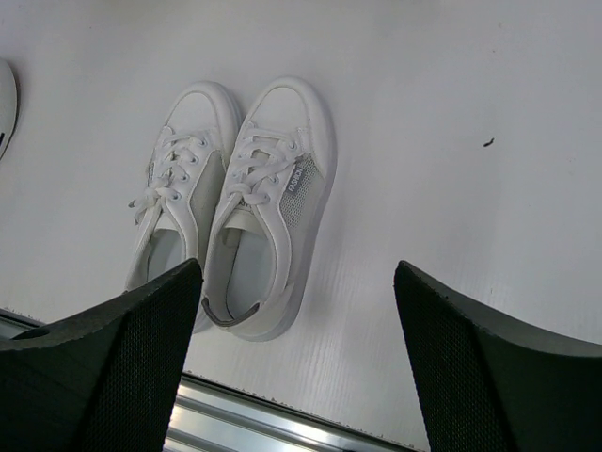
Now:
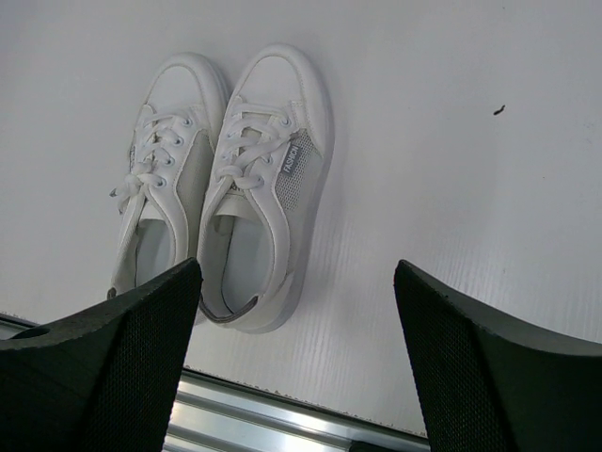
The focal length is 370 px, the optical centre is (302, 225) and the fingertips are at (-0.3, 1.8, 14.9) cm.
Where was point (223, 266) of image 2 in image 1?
[228, 276]
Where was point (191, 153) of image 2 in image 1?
[205, 171]
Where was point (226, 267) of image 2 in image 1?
[231, 277]
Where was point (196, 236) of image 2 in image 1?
[205, 246]
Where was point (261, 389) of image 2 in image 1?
[258, 396]
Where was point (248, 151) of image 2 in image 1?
[257, 171]
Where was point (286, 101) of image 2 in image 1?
[293, 127]
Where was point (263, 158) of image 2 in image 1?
[270, 178]
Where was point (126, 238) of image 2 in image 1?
[141, 246]
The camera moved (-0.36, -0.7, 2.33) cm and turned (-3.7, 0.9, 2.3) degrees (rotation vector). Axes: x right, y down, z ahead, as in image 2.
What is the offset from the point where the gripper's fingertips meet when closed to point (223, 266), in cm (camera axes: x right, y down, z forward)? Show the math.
Same point in image 1: (228, 276)
Lens distortion: small, but there's too little parallax to triangulate reliably
Depth by eye ~ 29.8 cm
Right of the camera = (x - centre x) * depth / focal length = (223 - 302) * 29.8 / 370 = -6.4 cm
Down from the camera = (y - centre y) * depth / focal length = (266 - 225) * 29.8 / 370 = 3.3 cm
Offset = (right, down, depth) - fingertips = (-6.4, 3.3, 29.8) - (-0.3, 1.8, 14.9) = (-6.1, 1.5, 14.9) cm
If I closed now, would that point be between the fingertips? no
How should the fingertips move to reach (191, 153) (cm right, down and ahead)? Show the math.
Same point in image 1: (205, 171)
Lens distortion: small
Corrected for the turn = (205, 171) rotated by (3.7, -0.9, -2.3) degrees = (195, 150)
Disparity in x = 195 - 191 = 4 px, too small to triangulate
Depth by eye ~ 28.0 cm
Right of the camera = (x - centre x) * depth / focal length = (191 - 302) * 28.0 / 370 = -8.4 cm
Down from the camera = (y - centre y) * depth / focal length = (153 - 225) * 28.0 / 370 = -5.4 cm
Offset = (right, down, depth) - fingertips = (-8.4, -5.4, 28.0) - (-0.3, 1.8, 14.9) = (-8.1, -7.2, 13.1) cm
If I closed now, would that point be between the fingertips? no
